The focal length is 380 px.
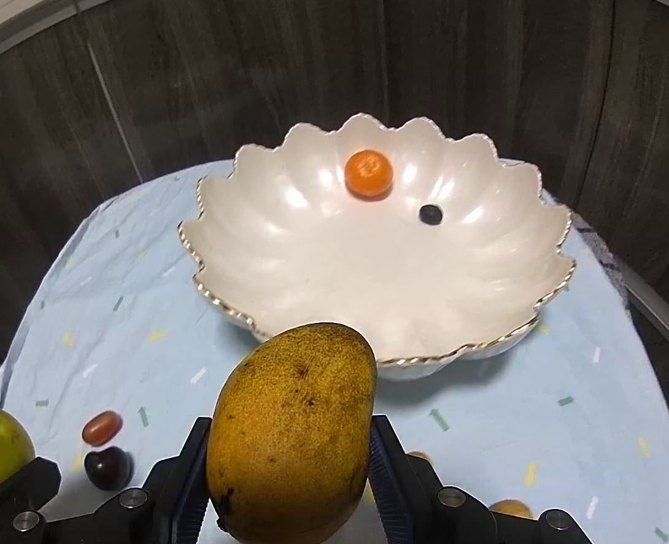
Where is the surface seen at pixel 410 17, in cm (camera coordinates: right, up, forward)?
(12.9, 40.2, 48.9)

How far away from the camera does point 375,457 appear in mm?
100

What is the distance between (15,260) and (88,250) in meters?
0.227

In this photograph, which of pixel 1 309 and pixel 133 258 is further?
pixel 1 309

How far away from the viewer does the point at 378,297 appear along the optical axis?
0.276 metres

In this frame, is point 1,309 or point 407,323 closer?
point 407,323

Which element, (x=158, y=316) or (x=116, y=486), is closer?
(x=116, y=486)

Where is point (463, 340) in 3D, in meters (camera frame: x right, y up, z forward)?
(0.084, -0.042, 0.230)

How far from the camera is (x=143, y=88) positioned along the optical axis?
0.422 metres

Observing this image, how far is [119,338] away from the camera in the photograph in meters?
0.267

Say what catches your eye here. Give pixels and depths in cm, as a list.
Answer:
- yellow-brown mango (291, 438): 8.8 cm
- white scalloped bowl (285, 247): 32.1 cm
- dark plum (108, 468): 17.3 cm
- blueberry (431, 213): 32.9 cm
- reddish grape tomato (102, 428): 19.9 cm
- small mandarin (368, 174): 34.3 cm

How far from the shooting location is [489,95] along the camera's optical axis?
450mm

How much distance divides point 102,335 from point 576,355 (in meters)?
0.372

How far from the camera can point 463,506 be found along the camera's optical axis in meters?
0.069

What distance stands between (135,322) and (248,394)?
0.227 m

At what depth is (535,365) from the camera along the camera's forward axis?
0.754 feet

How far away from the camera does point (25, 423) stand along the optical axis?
0.676 ft

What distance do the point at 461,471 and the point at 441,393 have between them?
5.2 cm
